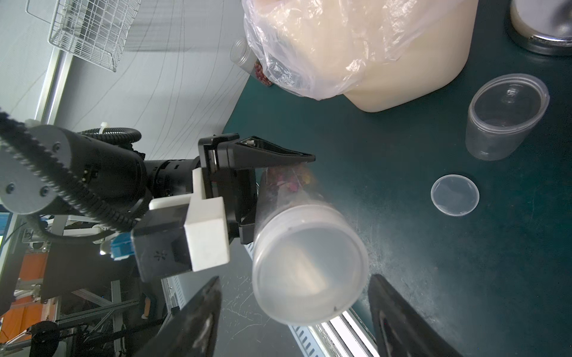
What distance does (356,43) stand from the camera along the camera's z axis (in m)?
0.186

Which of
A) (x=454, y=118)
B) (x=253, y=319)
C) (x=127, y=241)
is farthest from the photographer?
(x=253, y=319)

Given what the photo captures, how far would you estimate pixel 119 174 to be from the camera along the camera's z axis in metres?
0.166

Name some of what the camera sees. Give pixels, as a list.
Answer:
- tall jar (288,200)

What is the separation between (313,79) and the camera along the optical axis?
0.227 m

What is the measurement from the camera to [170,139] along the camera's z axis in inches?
25.76

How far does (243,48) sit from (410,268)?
56.0 cm

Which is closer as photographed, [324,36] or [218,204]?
[218,204]

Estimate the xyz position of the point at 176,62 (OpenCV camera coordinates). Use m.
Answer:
(-0.324, -0.290, 0.556)

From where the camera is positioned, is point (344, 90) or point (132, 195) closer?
point (132, 195)

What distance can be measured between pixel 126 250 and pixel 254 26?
9.26 inches

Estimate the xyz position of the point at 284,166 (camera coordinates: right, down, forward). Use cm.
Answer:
(-0.8, -0.6, 18.7)

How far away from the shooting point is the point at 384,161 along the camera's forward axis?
0.363 metres

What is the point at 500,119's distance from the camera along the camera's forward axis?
8.24 inches

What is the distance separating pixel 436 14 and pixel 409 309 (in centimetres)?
20.3

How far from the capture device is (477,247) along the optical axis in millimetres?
269

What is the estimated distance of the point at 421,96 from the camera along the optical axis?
34.0cm

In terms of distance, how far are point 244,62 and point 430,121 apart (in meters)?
0.435
